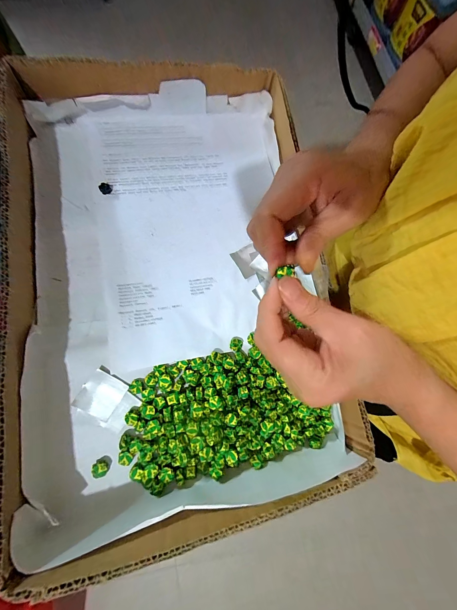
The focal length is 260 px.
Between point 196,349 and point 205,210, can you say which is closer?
point 196,349

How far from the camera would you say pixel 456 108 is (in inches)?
5.68

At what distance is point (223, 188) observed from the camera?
12.33 inches

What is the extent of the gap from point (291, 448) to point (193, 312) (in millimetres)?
165

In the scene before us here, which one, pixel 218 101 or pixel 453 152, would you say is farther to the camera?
pixel 218 101

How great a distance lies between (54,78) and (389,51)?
3.411 feet

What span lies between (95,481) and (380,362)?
0.248m

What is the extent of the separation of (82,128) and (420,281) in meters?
0.381

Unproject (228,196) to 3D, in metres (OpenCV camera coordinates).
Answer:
(0.000, -0.131, 0.312)

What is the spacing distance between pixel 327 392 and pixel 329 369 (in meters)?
0.013

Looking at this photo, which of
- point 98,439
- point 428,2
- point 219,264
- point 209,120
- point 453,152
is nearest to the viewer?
point 453,152

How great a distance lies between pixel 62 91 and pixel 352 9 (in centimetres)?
116.9

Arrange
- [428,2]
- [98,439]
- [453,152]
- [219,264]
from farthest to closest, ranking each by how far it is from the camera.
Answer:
[428,2], [219,264], [98,439], [453,152]

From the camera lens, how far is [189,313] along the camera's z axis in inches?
10.75

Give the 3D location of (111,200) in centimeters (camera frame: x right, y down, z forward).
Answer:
(-13.0, -11.5, 28.8)

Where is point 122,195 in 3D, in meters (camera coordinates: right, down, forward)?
(-0.119, -0.122, 0.291)

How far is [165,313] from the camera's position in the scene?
0.268m

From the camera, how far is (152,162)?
307 mm

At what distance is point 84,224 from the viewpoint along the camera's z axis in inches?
10.91

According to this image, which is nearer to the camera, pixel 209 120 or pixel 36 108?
pixel 36 108

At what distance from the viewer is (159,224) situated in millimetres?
291

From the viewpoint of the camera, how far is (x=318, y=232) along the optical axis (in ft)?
0.557

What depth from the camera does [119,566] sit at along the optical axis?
16.8 cm
